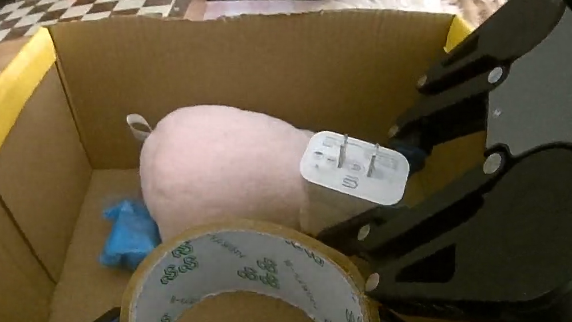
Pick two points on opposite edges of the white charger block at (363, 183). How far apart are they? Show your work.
Actual size ≈ 4.1 cm
Endpoints: (304, 183), (406, 183)
Size in the image = 406 − 304 = 102 px
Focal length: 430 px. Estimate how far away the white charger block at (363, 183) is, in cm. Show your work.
Distance = focal length × actual size / size in the image = 430 × 4.1 / 102 = 17.3 cm
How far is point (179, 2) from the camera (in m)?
0.382
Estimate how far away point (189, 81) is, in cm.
23.2
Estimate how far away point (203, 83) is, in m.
0.233
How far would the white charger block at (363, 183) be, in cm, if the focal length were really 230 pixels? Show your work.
Distance = focal length × actual size / size in the image = 230 × 4.1 / 102 = 9.2 cm
